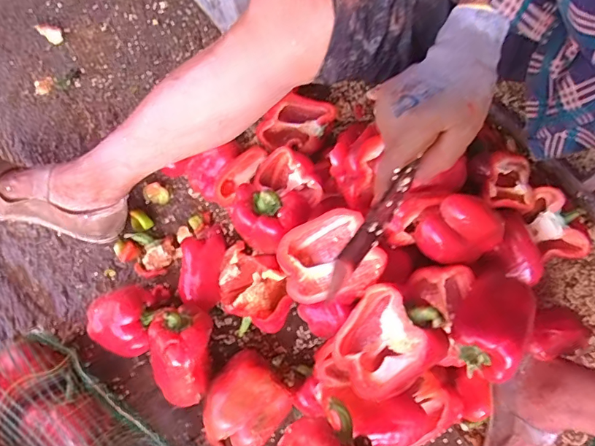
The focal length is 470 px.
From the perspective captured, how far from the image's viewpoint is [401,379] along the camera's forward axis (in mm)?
470

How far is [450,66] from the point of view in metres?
0.375

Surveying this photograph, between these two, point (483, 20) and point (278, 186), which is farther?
point (278, 186)

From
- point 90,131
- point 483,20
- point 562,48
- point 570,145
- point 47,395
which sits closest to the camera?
point 483,20

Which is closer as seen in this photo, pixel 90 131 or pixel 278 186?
pixel 278 186

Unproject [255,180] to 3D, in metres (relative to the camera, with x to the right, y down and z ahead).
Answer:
(-0.058, -0.058, 0.642)

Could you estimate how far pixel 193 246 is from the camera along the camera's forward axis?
2.051ft

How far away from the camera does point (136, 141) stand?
1.882 feet

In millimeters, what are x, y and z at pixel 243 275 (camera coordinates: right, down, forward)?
(-74, 72, 644)

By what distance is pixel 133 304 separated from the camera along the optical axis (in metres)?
0.590

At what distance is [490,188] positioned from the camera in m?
0.573

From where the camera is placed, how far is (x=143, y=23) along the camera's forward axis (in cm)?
75.4

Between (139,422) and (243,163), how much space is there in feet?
1.142

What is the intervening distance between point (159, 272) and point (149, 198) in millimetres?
112

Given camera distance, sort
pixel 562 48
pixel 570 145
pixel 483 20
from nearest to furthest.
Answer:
pixel 483 20 → pixel 562 48 → pixel 570 145

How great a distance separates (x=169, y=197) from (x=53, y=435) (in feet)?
1.102

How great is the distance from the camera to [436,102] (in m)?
0.370

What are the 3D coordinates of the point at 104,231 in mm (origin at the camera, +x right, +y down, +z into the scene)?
(-271, 12, 656)

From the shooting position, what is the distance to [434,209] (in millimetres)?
524

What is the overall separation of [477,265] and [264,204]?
262 mm

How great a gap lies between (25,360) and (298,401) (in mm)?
337

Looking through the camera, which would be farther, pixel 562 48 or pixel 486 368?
pixel 486 368

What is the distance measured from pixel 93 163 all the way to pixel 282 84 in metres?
0.275
